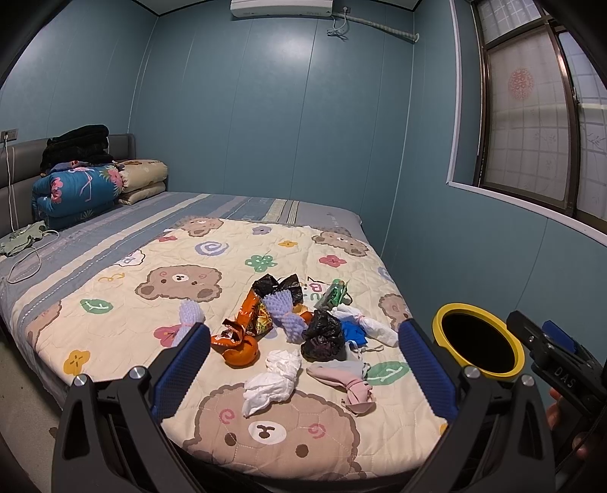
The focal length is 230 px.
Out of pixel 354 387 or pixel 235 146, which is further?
pixel 235 146

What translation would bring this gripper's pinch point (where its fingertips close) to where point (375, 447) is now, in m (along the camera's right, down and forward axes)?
(0.091, 0.204, 0.080)

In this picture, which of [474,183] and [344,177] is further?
[344,177]

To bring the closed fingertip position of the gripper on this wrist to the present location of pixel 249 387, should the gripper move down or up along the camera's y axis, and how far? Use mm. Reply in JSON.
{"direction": "down", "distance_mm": 147}

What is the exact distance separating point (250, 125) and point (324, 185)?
0.82 metres

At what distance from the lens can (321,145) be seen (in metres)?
1.73

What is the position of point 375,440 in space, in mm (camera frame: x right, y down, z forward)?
(92, 235, 220)

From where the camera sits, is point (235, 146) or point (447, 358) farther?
point (235, 146)

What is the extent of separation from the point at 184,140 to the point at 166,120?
0.34 meters

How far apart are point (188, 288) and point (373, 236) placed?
1728 millimetres

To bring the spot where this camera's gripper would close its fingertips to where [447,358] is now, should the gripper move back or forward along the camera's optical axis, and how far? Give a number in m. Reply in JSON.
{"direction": "back", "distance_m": 0.055}

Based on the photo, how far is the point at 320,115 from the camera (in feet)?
5.33

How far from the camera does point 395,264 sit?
164.9cm

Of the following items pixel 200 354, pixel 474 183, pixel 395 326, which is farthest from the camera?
pixel 474 183

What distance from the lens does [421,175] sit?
52.34 inches

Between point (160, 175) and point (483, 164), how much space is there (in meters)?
2.39

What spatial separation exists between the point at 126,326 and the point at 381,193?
75.28 inches

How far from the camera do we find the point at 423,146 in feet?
4.27

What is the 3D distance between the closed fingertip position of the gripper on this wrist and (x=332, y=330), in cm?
25.2

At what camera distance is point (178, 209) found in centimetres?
132.6

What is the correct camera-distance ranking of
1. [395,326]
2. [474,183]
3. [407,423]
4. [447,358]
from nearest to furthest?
1. [447,358]
2. [407,423]
3. [395,326]
4. [474,183]

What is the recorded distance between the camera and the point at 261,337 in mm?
418

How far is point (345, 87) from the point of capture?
150.5 centimetres

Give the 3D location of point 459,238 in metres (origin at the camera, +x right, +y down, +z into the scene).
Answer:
(0.694, -0.085, 0.862)

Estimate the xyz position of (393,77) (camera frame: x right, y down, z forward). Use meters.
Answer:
(0.764, -1.523, 1.415)

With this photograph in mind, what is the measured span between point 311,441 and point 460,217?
3.400 ft

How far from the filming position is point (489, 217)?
660mm
